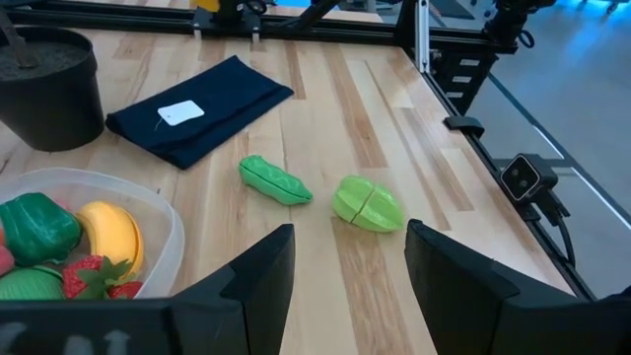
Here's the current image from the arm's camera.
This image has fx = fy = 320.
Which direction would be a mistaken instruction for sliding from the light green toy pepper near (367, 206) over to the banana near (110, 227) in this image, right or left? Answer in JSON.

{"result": "right"}

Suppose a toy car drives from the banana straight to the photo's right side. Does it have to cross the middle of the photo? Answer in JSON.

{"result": "yes"}

